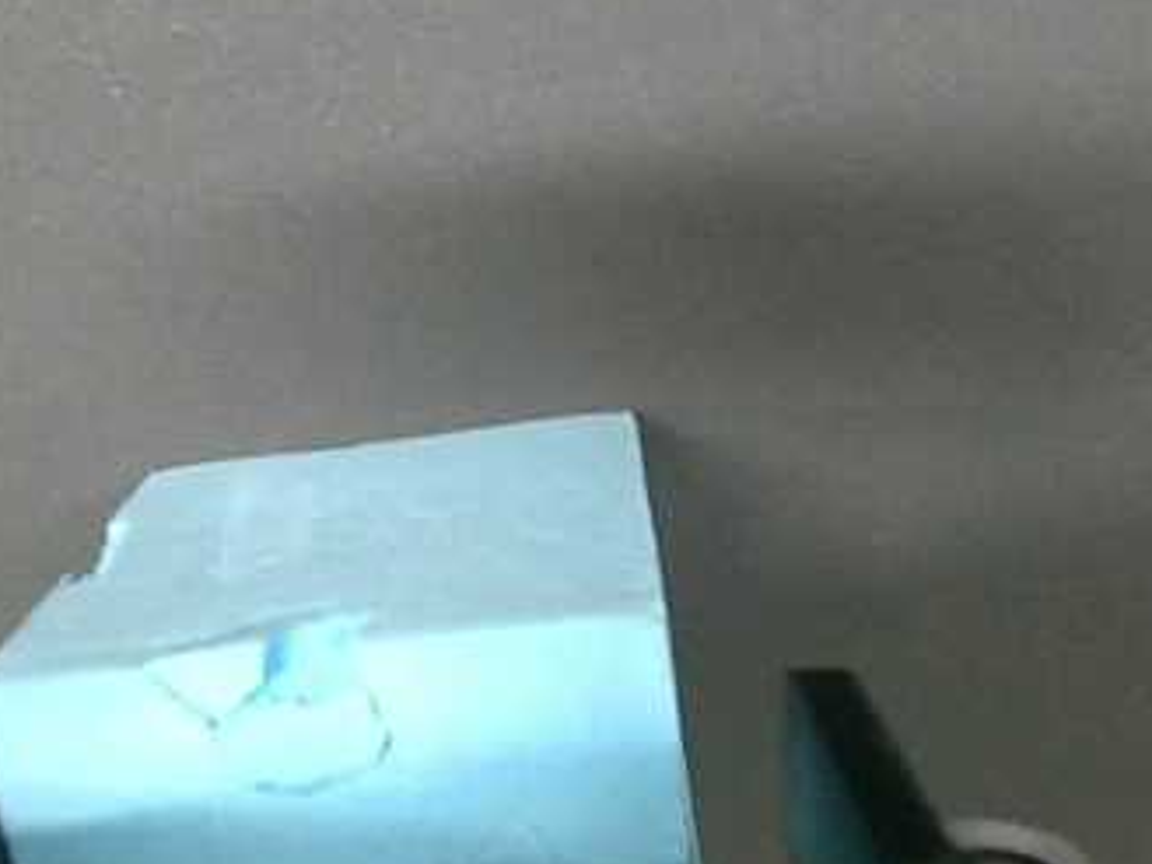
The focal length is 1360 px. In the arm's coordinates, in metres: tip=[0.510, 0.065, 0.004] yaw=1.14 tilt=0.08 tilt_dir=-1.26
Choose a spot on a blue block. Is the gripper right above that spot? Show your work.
Blue block: at (358, 802)
Where the gripper would land: (405, 765)
Offset right in the picture ≈ 0.002 m
Offset up in the picture ≈ 0.022 m, ignoring height (the point only appears below the landing spot because of the viewpoint)
Picture right, in the arm's axes = (cos(yaw), sin(yaw)) = (cos(1.14), sin(1.14)) = (0.418, 0.909)
Picture up, in the arm's axes = (-sin(yaw), cos(yaw)) = (-0.909, 0.418)
Move = offset right × picture right + offset up × picture up = 0.002 × (0.418, 0.909) + 0.022 × (-0.909, 0.418) = (-0.019, 0.011) m
Goal = tip + move = (0.510, 0.065) + (-0.019, 0.011) = (0.491, 0.076) m
Length of the move = √((-0.019)² + 0.011²) = 0.022 m
Lined up (within 0.02 m)? 0.022 ≥ 0.02, so no
